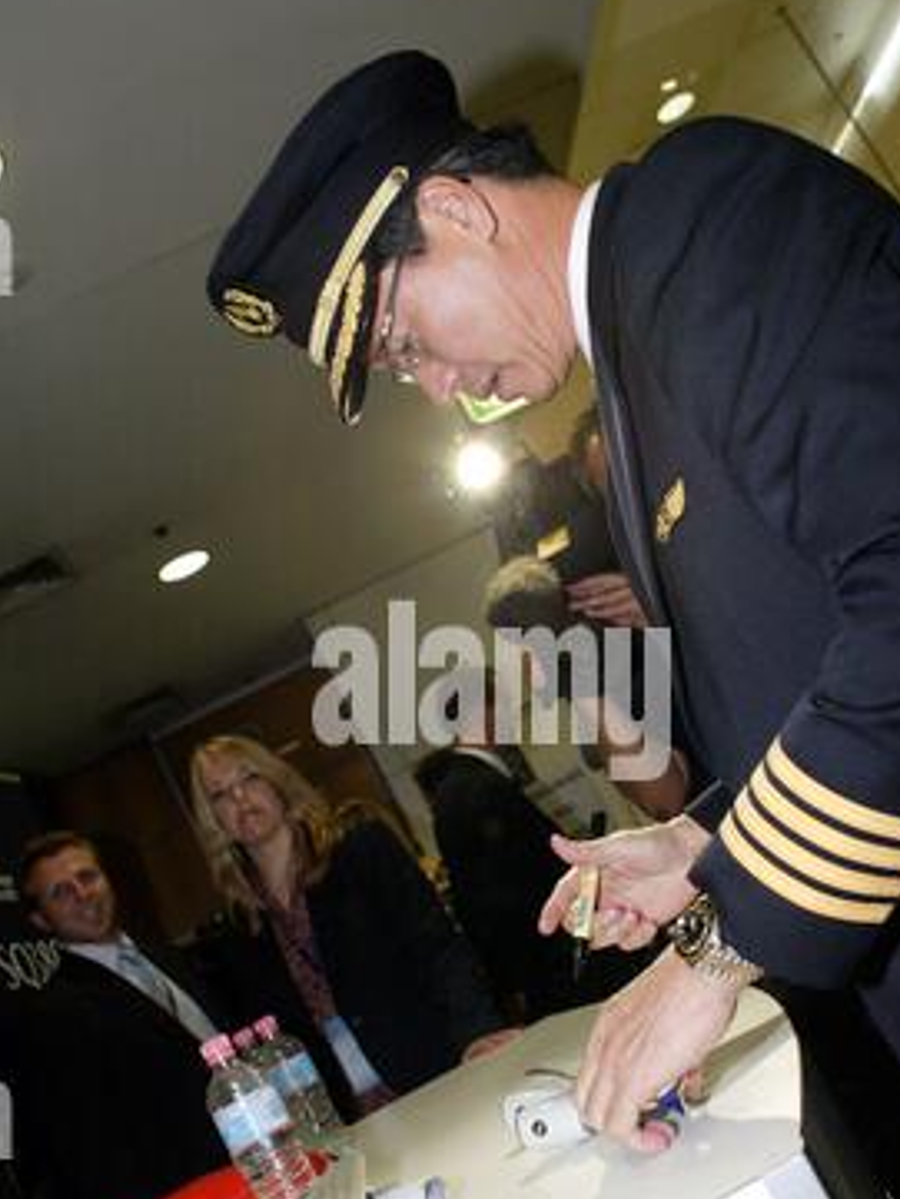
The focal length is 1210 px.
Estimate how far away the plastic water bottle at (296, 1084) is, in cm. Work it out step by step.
Endpoints: (260, 1017), (334, 1136)
Real span ≈ 20.5 cm
Span in the image = √((334 − 260)² + (1136 − 1017)²) = 140 px
Distance = focal length × real span / span in the image = 1210 × 20.5 / 140 = 177.2 cm
